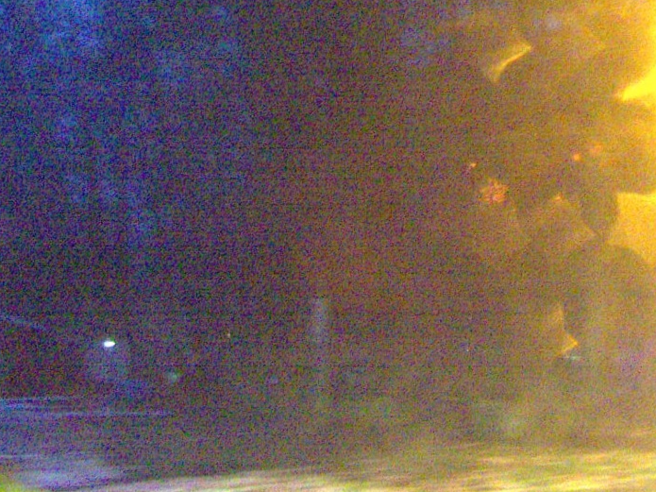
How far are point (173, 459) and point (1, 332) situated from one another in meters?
27.1

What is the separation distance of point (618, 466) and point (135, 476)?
16.3 ft

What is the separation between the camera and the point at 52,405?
832 inches

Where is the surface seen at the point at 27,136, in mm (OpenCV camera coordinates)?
(-14788, -5146, 45110)

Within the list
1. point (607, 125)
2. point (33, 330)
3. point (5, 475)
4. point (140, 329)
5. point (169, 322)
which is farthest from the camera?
point (169, 322)

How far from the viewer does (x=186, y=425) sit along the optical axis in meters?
15.7

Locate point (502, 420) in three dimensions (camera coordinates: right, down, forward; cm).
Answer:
(273, 267, 1482)

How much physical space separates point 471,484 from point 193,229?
2003 centimetres

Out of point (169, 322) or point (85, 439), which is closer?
point (85, 439)

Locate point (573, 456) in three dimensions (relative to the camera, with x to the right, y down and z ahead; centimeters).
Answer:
(258, 215, 995)

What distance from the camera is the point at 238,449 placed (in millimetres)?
12143

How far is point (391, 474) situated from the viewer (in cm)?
884

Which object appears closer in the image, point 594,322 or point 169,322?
point 594,322

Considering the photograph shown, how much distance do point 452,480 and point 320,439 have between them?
5.33 m

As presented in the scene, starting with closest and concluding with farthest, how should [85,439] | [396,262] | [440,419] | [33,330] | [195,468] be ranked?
[195,468], [85,439], [440,419], [396,262], [33,330]

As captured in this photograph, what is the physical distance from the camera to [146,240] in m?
30.5

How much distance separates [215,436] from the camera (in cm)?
1407

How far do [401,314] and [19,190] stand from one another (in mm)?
23499

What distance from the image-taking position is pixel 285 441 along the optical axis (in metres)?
13.4

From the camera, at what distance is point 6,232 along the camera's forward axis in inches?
1720

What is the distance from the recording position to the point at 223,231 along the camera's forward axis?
906 inches

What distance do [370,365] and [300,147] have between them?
19.5m

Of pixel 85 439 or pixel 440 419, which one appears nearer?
pixel 85 439
